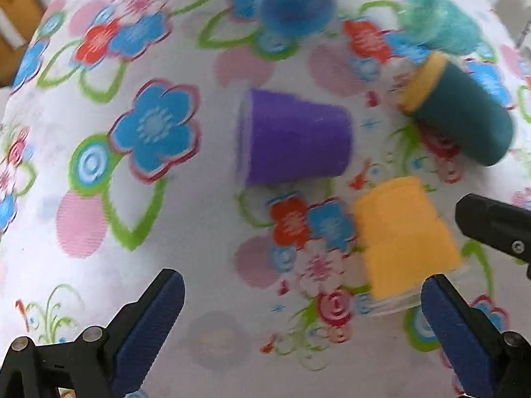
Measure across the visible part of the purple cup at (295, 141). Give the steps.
Physical span ≈ 5.4 cm
Edge pixels: (295, 96), (295, 180)
Span in the image = 180 − 96 = 84 px
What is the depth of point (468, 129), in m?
0.223
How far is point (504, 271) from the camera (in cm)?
23.4
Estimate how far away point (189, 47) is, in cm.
25.3
